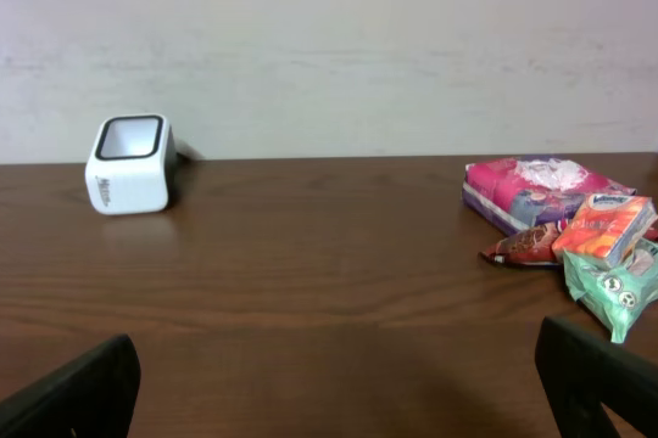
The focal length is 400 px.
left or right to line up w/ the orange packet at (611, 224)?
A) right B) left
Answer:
A
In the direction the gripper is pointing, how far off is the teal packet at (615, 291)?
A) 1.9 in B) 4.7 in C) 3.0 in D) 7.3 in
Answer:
D
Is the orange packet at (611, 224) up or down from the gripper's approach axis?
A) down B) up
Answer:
A
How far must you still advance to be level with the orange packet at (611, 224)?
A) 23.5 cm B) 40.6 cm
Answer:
A
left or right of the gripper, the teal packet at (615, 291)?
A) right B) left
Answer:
A
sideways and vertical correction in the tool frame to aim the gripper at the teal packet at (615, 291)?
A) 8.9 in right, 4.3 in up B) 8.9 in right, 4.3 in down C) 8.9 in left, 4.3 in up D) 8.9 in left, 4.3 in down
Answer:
B
